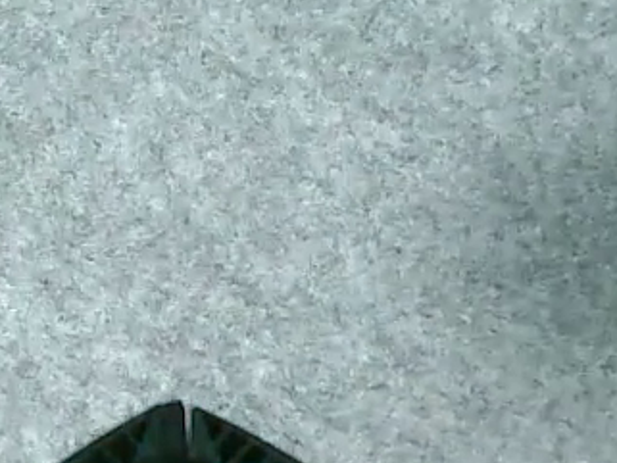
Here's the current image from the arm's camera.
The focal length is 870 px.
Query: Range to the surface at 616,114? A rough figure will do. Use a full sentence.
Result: Seen from the camera, the surface at 616,114 lies at a depth of 9 in.
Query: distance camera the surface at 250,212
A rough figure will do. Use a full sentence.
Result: Along the camera's viewing axis, the surface at 250,212 is 10 in out.
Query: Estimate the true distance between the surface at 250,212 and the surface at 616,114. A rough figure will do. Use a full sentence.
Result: As the crow flies, the surface at 250,212 to the surface at 616,114 is 4 in.
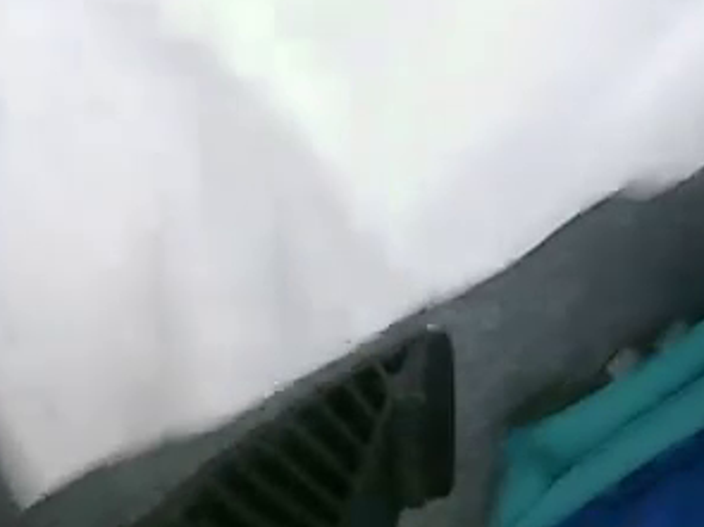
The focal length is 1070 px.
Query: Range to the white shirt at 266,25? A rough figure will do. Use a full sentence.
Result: Seen from the camera, the white shirt at 266,25 lies at a depth of 9 in.
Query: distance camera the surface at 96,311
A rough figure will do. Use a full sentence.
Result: Along the camera's viewing axis, the surface at 96,311 is 10 in out.
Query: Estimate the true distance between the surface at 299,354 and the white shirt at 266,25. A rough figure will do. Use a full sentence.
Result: As the crow flies, the surface at 299,354 to the white shirt at 266,25 is 3 in.
